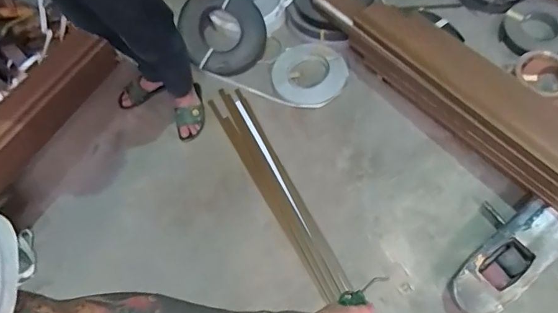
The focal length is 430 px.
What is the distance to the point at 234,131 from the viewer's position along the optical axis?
155.9 cm

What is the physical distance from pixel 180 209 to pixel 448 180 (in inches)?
34.17

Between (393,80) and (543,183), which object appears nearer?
(543,183)

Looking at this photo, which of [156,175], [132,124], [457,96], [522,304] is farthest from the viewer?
[132,124]

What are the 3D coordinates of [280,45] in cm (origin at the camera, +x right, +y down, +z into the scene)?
(0.6, -42.8, 164.3)

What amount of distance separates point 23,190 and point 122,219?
1.216ft

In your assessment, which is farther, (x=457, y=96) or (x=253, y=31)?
(x=253, y=31)

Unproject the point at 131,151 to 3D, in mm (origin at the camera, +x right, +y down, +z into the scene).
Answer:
(-516, -18, 1540)

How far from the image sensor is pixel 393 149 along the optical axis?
139.3cm

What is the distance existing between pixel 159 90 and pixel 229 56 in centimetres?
29.3

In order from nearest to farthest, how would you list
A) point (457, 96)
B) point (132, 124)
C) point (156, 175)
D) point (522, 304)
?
point (522, 304) < point (457, 96) < point (156, 175) < point (132, 124)

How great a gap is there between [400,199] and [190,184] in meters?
0.698

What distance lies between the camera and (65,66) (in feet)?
4.121

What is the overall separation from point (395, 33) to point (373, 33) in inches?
2.96

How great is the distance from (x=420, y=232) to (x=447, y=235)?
0.086 metres

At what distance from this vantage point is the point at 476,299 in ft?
3.669

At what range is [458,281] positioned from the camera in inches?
45.18

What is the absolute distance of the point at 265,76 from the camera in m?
1.623

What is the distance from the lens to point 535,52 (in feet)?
4.724

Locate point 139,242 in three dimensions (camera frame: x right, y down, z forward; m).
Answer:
(-0.431, 0.269, 1.365)

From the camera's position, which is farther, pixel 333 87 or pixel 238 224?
pixel 333 87

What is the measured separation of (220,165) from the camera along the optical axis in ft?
4.766

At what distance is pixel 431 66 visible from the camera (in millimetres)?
1368
